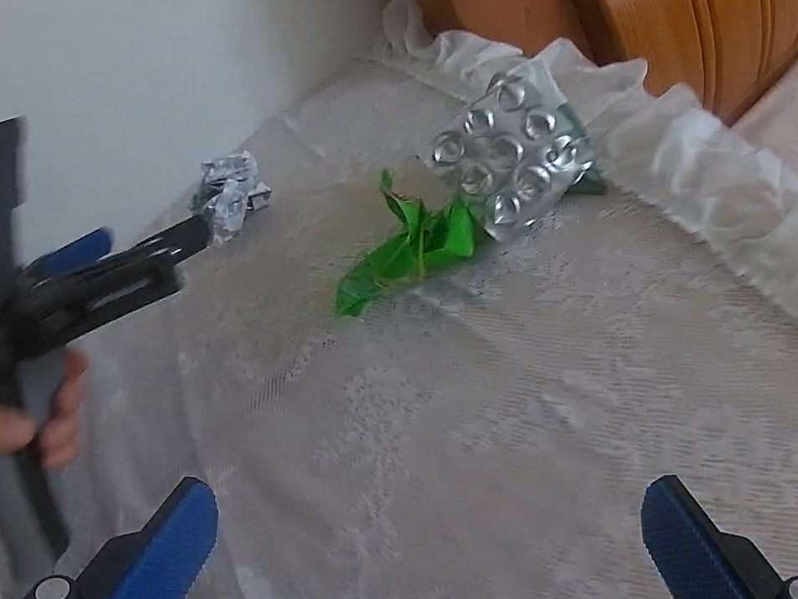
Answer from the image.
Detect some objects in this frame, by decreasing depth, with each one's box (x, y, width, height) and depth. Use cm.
green plastic wrapper: [334, 171, 154, 145], 26.8 cm
clear plastic blister pack: [425, 60, 168, 183], 25.1 cm

